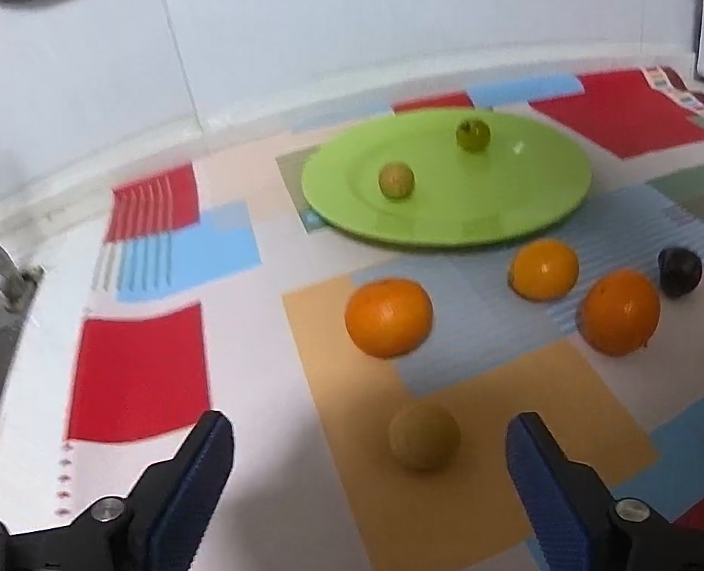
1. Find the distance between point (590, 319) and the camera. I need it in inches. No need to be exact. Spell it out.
eight inches
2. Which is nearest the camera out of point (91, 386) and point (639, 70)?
point (91, 386)
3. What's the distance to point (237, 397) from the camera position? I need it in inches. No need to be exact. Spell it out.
nine inches
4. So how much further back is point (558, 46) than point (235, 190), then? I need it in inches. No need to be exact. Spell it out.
three inches
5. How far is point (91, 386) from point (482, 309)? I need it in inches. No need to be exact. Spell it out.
nine inches
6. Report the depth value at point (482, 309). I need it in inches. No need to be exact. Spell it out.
nine inches
